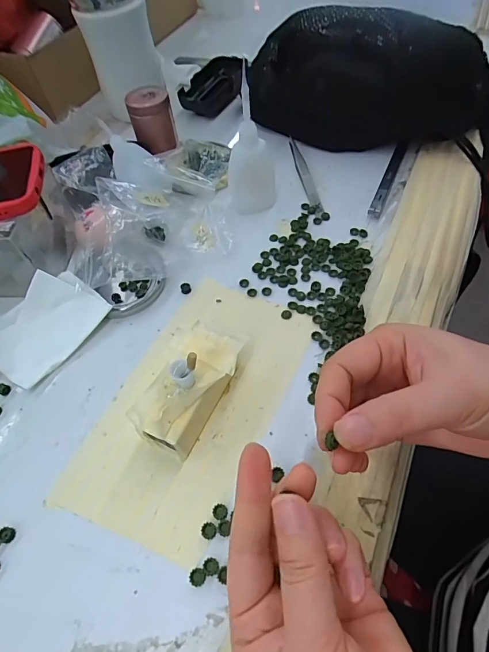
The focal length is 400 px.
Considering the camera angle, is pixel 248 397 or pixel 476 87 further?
pixel 476 87

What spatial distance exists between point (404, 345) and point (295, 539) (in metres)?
0.107

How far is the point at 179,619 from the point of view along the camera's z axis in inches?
8.41

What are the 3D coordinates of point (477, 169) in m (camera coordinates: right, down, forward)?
(0.232, -0.155, 0.395)

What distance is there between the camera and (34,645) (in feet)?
0.698

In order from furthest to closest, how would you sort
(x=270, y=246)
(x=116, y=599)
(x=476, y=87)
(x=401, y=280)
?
(x=476, y=87) > (x=270, y=246) > (x=401, y=280) > (x=116, y=599)

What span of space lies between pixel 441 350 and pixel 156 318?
0.214 m

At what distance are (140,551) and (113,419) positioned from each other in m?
0.087

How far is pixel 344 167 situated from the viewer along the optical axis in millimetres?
423

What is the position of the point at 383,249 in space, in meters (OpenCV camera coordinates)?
(0.120, -0.066, 0.343)

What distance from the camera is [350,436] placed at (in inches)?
6.80

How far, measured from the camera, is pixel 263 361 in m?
0.296

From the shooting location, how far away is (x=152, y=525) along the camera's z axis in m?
0.240

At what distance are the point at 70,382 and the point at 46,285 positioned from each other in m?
0.084

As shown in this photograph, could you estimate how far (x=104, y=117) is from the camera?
19.99 inches

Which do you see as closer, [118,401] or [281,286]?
[118,401]

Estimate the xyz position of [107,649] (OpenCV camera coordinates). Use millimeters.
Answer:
(-72, 171, 210)

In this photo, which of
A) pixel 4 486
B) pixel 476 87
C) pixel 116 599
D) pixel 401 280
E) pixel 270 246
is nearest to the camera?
pixel 116 599

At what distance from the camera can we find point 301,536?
158mm

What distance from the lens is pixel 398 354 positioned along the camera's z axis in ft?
0.668

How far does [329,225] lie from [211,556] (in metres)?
0.286

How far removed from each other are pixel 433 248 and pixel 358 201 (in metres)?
0.089

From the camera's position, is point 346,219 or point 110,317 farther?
point 346,219
